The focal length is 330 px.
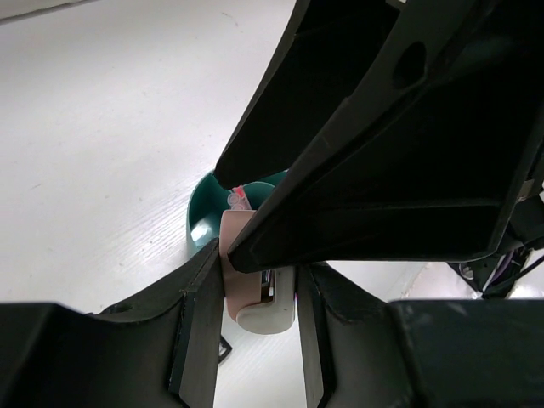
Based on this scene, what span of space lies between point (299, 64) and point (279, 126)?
0.97 inches

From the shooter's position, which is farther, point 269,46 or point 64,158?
point 269,46

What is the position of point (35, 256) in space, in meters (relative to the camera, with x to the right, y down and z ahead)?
(-0.274, 0.054, 0.376)

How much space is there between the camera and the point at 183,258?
419 mm

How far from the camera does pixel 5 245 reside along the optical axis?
0.373 meters

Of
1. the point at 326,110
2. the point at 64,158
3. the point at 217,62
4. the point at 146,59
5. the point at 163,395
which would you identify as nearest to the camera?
the point at 163,395

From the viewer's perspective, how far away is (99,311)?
370 millimetres

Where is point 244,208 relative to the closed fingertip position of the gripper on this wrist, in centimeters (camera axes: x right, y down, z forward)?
(-2.4, -1.6, 17.9)

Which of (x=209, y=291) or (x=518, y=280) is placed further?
(x=518, y=280)

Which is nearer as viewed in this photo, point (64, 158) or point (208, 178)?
point (208, 178)

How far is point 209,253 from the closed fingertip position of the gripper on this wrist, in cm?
3.5

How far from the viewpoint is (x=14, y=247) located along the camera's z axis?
375mm

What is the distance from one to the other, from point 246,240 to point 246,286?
38mm

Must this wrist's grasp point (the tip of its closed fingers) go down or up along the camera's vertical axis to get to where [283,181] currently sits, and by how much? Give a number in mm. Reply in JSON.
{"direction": "up", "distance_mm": 24}

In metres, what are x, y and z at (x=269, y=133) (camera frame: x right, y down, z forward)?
(-0.002, -0.030, 0.133)

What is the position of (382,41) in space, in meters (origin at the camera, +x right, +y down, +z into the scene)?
(0.038, -0.059, 0.116)

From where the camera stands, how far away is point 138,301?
0.260 feet

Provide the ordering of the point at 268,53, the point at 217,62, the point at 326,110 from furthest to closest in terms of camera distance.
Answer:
the point at 268,53
the point at 217,62
the point at 326,110

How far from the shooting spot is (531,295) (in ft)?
1.769

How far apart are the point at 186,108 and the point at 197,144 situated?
0.069 m

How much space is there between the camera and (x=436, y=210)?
3.93 inches

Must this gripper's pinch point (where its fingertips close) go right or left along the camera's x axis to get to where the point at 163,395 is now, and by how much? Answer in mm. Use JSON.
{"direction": "left", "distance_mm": 18}

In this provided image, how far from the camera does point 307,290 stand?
0.098 meters

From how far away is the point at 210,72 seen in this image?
1.860ft

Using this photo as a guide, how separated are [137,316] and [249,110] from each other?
0.285 ft

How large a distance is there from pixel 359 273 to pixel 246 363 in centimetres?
19.8

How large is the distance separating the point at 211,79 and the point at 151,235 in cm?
29.3
